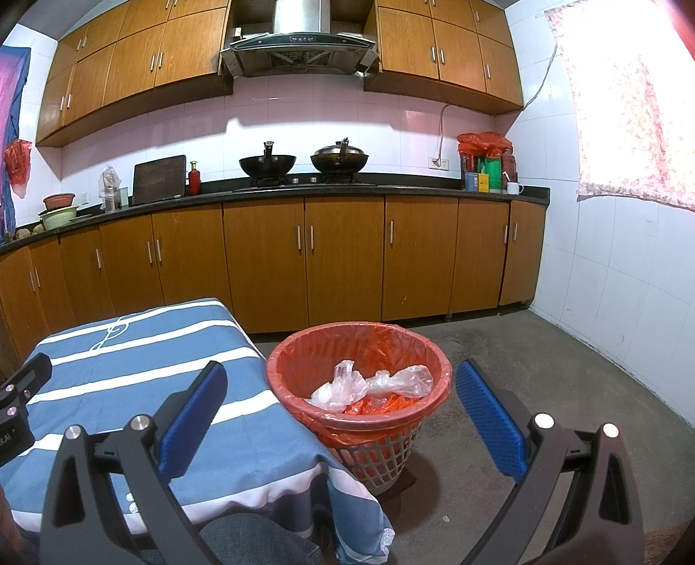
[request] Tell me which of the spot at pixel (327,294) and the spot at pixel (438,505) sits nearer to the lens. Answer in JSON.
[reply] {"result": "spot at pixel (438,505)"}
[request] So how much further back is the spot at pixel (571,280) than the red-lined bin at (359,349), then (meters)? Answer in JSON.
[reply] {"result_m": 0.75}
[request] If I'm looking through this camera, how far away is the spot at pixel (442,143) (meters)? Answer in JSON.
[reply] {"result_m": 1.77}
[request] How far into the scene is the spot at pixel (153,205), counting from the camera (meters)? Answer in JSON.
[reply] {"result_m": 1.06}
